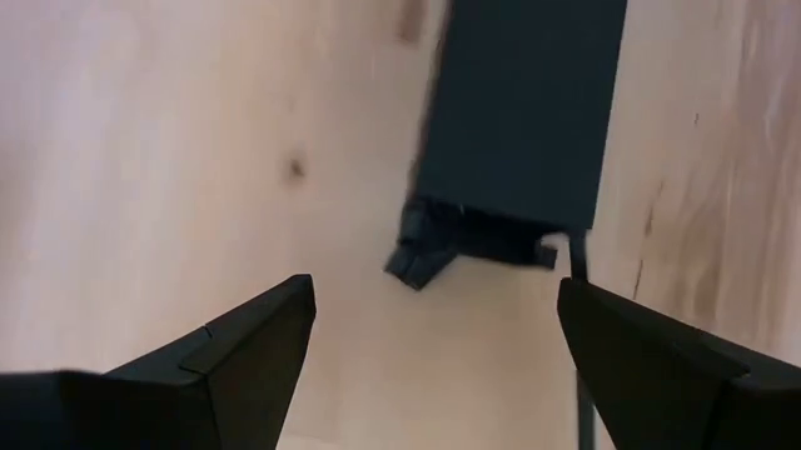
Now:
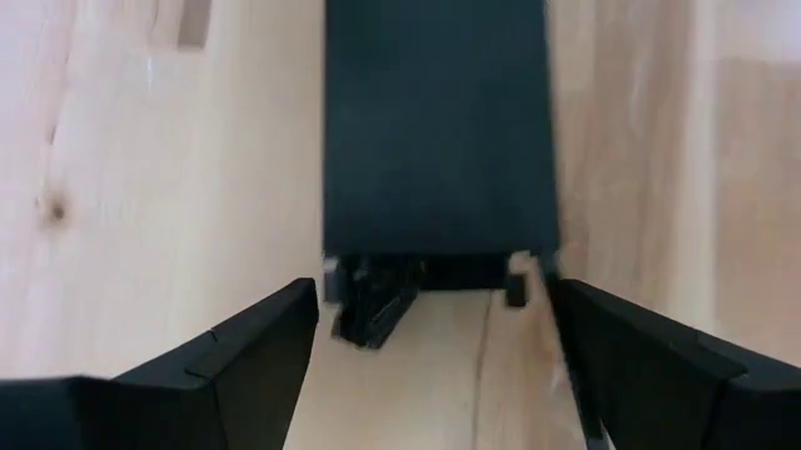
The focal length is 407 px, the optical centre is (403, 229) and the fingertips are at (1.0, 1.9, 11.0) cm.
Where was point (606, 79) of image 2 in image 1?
[746, 100]
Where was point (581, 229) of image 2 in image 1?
[718, 220]
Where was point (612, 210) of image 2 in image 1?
[745, 207]
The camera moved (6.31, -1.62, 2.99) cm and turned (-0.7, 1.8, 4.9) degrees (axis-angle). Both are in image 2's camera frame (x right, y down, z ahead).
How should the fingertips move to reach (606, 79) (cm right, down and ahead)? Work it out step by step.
Same point in image 1: (746, 100)
Lens distortion: small
With the camera's turn undone = (746, 100) rotated by (0.7, -1.8, -4.9) degrees = (714, 70)
Parallax in x = 714 − 606 = 108 px
Pixels from centre = 714 − 403 = 311 px
Depth = (focal length × move right − pixels from centre × move ahead) ÷ parallax = (407 × 6.31 − 311 × 2.99) ÷ 108 = (2568.17 − 929.89) ÷ 108 = 1638.28 ÷ 108 = 15.2 cm
Right of the camera ≈ 7.7 cm
Down from the camera ≈ -5.7 cm
From the fingertips = (right, down, depth) − fingertips = (7.7, -5.7, 15.2) − (1.0, 1.9, 11.0) = (6.7, -7.6, 4.2) cm
If I closed now, would that point be between the fingertips? no
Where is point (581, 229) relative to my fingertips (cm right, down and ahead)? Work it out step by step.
Same point in image 1: (718, 220)
Lens distortion: small
With the camera's turn undone = (718, 220) rotated by (0.7, -1.8, -4.9) degrees = (696, 190)
Parallax in x = 696 − 581 = 115 px
Pixels from centre = 696 − 403 = 293 px
Depth = (focal length × move right − pixels from centre × move ahead) ÷ parallax = (407 × 6.31 − 293 × 2.99) ÷ 115 = (2568.17 − 876.07) ÷ 115 = 1692.1 ÷ 115 = 14.7 cm
Right of the camera = (x − centre x) × depth ÷ focal length = (581 − 403) × 14.7 ÷ 407 = 6.4 cm
Down from the camera = (y − centre y) × depth ÷ focal length = (229 − 229) × 14.7 ÷ 407 = 0.0 cm
From the fingertips = (right, down, depth) − fingertips = (6.4, 0.0, 14.7) − (1.0, 1.9, 11.0) = (5.4, -1.9, 3.7) cm
If I closed now, would that point be between the fingertips? no
